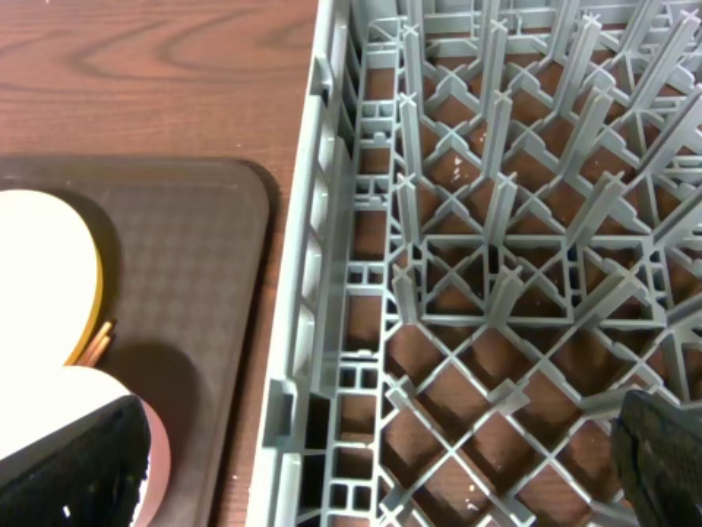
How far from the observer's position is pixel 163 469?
0.301m

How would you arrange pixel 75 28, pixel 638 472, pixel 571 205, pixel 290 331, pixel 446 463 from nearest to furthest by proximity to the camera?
pixel 638 472 → pixel 290 331 → pixel 446 463 → pixel 571 205 → pixel 75 28

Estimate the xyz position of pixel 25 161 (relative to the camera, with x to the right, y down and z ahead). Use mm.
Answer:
(-276, -86, 413)

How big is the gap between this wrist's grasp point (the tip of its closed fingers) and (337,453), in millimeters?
202

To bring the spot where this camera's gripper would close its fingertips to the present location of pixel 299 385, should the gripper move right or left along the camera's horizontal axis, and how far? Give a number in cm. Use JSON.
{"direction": "left", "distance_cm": 2.9}

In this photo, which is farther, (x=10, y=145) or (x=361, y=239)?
(x=10, y=145)

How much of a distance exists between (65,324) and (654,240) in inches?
16.03

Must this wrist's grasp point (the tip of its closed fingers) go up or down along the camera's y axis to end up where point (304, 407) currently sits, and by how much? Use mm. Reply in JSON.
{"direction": "down", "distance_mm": 39}

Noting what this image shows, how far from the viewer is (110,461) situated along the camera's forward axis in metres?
0.084

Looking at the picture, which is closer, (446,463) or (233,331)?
(446,463)

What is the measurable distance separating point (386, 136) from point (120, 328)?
23.9 cm

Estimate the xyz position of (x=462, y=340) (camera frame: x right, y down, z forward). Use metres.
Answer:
(0.070, 0.048, 0.295)

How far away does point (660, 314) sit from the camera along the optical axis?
0.269 meters

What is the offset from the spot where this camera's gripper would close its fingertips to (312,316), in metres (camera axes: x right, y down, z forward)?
(-0.025, -0.006, 0.163)

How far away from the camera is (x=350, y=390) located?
29.0 centimetres

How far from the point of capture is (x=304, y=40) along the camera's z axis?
1.380 ft

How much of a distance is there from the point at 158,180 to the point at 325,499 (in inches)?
10.78

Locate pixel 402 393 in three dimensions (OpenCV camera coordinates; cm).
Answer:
(3.1, 7.7, 28.2)

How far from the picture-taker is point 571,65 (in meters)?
0.300

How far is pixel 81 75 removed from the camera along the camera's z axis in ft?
1.487

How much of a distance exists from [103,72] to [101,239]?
17.8 cm

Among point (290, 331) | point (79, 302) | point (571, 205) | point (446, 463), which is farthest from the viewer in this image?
point (79, 302)

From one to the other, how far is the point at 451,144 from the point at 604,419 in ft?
0.672

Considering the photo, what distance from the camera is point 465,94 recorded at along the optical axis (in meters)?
0.351

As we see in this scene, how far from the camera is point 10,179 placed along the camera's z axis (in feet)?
1.363

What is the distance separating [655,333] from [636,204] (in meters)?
0.088
